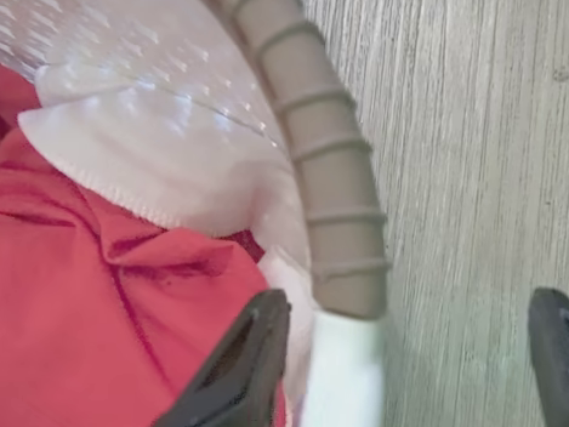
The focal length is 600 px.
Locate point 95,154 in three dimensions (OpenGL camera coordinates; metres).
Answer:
(-0.052, 0.017, -0.180)

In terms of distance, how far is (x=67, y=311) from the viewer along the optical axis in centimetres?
18.3

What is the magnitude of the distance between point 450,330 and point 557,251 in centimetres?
4.8

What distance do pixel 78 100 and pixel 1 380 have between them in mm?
82

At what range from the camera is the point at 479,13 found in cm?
21.1

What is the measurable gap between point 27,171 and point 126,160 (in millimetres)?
37

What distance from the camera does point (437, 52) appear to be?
0.708ft

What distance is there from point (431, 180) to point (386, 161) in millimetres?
18

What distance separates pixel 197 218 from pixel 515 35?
0.130 m

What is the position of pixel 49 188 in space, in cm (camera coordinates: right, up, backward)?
(-6.8, 0.8, -19.0)

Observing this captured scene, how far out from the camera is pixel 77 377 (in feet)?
0.593

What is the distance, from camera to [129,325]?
0.584 feet

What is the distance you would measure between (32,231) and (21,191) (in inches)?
0.54

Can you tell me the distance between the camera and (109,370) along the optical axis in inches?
7.02

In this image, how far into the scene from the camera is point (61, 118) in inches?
7.17

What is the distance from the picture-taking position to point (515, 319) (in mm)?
205

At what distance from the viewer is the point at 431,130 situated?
0.216 meters

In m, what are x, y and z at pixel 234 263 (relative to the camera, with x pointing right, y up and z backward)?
(-0.014, -0.014, -0.180)
